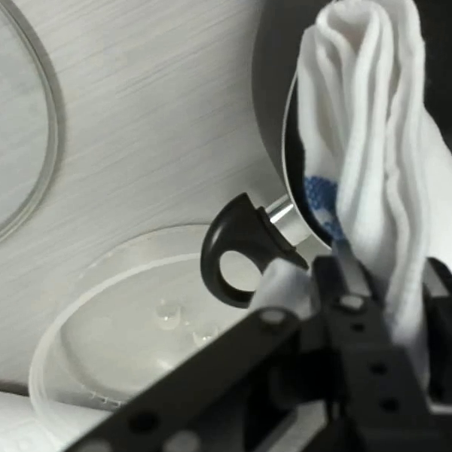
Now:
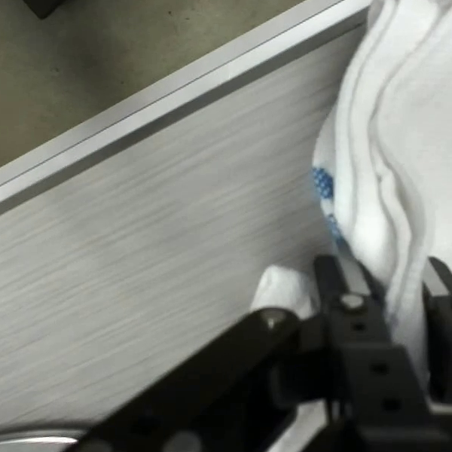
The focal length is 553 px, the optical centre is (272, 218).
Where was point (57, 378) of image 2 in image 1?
out of view
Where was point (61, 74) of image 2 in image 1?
out of view
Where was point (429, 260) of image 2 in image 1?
moved
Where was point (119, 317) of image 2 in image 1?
out of view
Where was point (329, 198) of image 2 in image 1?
moved
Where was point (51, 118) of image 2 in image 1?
out of view
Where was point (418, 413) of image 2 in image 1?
on the gripper
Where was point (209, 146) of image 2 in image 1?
out of view
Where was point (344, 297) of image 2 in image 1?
on the gripper
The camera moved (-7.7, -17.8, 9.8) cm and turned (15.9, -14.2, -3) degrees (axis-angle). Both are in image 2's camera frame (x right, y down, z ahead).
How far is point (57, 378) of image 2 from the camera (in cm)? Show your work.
Same point in image 1: out of view, so can't triangulate
Estimated depth ≈ 23.3 cm
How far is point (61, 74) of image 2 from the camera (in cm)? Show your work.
Same point in image 1: out of view, so can't triangulate
Estimated depth ≈ 107.4 cm
